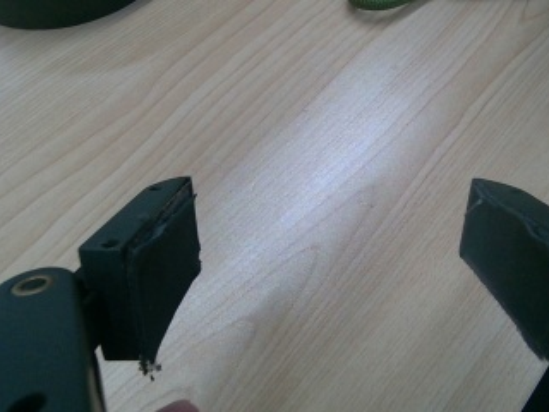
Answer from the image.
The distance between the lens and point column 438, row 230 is 16.2 cm.
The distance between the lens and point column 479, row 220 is 9.2 cm.
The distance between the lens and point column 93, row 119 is 20.4 cm.
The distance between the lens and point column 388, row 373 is 14.4 cm.
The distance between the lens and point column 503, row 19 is 20.3 cm.
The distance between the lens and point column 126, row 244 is 7.6 cm.
